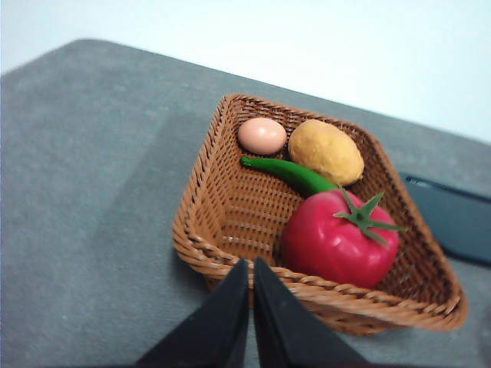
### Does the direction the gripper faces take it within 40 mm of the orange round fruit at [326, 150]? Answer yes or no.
no

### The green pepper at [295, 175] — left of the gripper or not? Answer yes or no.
no

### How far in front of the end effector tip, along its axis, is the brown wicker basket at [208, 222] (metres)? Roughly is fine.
0.13 m

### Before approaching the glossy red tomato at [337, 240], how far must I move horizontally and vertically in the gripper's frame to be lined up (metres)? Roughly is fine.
right by 0.05 m, down by 0.04 m

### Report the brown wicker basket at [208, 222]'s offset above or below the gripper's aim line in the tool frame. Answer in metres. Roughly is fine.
down by 0.05 m

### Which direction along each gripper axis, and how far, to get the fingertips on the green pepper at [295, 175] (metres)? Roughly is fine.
right by 0.05 m, down by 0.05 m, forward by 0.24 m

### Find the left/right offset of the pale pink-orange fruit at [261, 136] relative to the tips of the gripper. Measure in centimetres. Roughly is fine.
right by 1 cm

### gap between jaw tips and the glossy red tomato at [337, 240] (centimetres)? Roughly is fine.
12 cm

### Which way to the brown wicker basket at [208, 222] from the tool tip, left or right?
left

